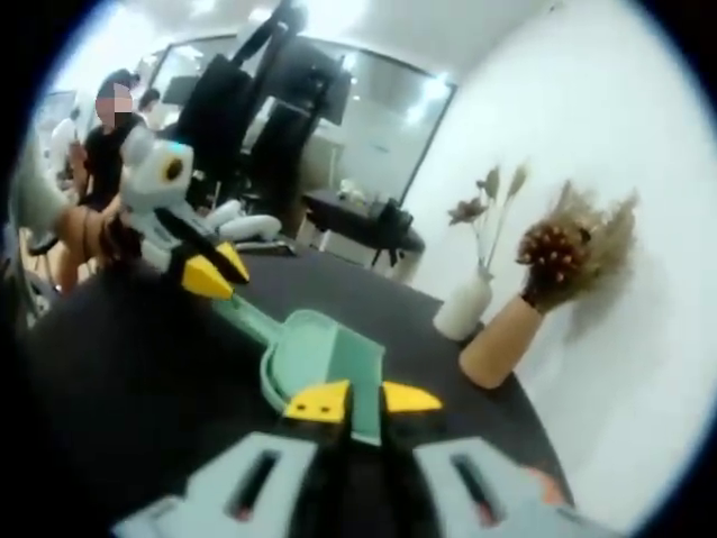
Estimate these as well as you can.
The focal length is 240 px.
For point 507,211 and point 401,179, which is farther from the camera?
Point 401,179
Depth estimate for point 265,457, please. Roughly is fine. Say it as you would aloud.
Five centimetres
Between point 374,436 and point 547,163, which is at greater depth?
Point 547,163
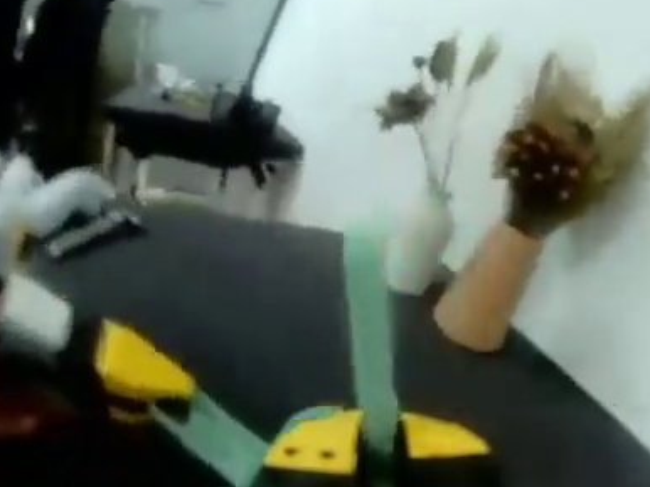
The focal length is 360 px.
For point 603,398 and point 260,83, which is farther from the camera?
Point 260,83
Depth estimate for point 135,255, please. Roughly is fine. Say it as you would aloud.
Thirty-two centimetres
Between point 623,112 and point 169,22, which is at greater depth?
Point 169,22
